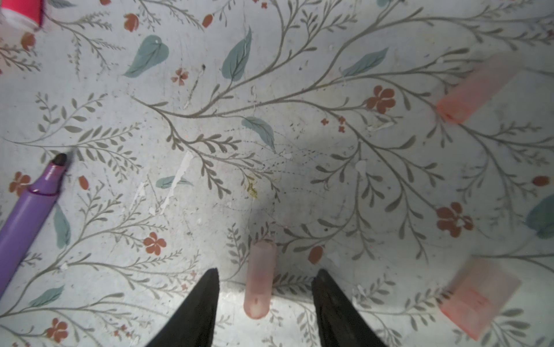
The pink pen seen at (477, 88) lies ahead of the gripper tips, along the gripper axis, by 2.0in.
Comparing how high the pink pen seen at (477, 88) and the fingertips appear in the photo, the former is higher.
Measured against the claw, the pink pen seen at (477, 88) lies right.
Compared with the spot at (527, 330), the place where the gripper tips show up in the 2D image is higher.
